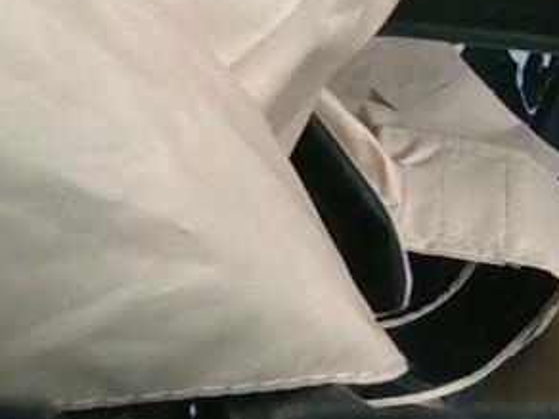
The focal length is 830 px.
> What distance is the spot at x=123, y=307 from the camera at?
0.079 m.
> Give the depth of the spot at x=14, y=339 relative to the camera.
0.079 m.
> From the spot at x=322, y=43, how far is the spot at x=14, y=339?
0.049 m.
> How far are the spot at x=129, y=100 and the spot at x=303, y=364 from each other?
0.031 m.
